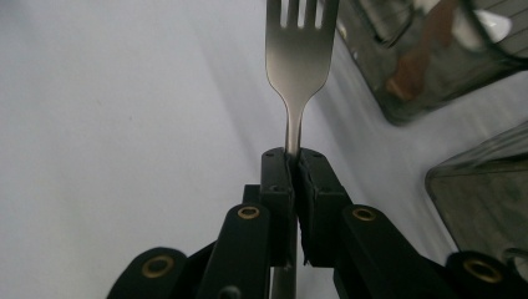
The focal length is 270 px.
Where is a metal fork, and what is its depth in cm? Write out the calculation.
Position in the image: (299, 46)
Edges: (296, 165), (301, 26)
Size in pixels = sqrt((301 - 296)^2 + (165 - 26)^2) = 139 px
Real size: about 4.9 cm
Depth = focal length * real size / size in pixels = 270 * 4.9 / 139 = 9.5 cm
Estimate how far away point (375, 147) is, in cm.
15.0
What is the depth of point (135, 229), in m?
0.146
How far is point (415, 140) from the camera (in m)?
0.150
